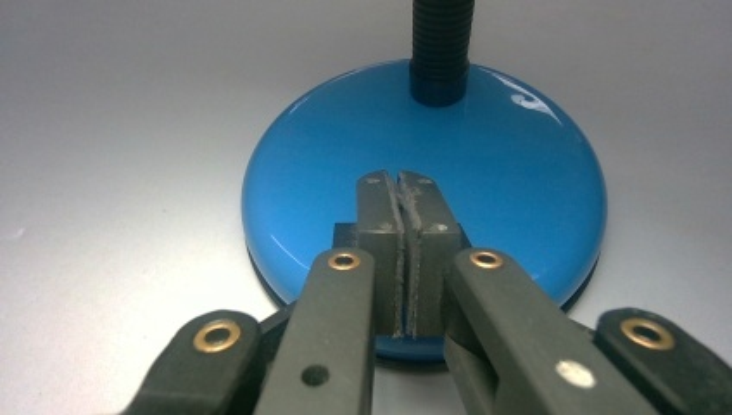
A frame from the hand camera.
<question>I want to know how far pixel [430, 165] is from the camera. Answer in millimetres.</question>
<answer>~139 mm</answer>
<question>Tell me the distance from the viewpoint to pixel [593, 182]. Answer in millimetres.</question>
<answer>~132 mm</answer>
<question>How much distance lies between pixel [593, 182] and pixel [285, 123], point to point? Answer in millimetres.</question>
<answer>~120 mm</answer>
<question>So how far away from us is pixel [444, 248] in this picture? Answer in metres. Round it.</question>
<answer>~0.08 m</answer>
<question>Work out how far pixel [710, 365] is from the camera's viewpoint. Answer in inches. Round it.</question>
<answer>~2 in</answer>
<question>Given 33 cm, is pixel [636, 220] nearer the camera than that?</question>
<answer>Yes</answer>
